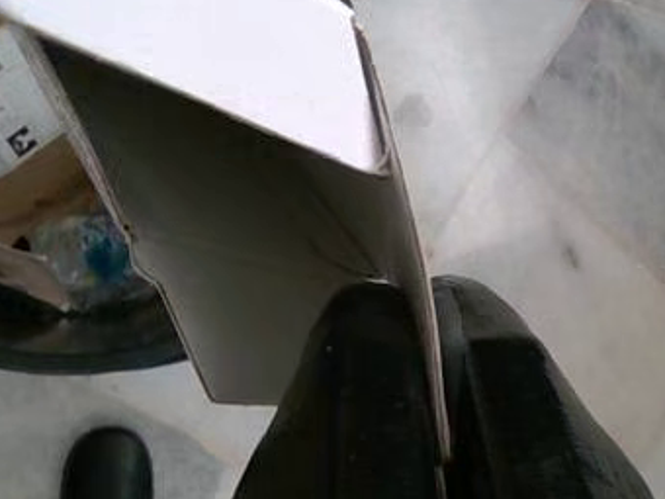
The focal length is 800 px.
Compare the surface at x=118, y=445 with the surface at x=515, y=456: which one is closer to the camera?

the surface at x=515, y=456

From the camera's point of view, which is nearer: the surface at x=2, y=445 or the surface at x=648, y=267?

the surface at x=2, y=445

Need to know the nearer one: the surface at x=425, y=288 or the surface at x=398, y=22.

the surface at x=425, y=288

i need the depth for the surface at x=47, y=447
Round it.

24 in

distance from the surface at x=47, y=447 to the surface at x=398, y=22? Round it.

19 in

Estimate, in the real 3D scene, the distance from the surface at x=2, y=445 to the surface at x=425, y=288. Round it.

24 in

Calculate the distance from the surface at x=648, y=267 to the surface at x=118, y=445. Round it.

21 in

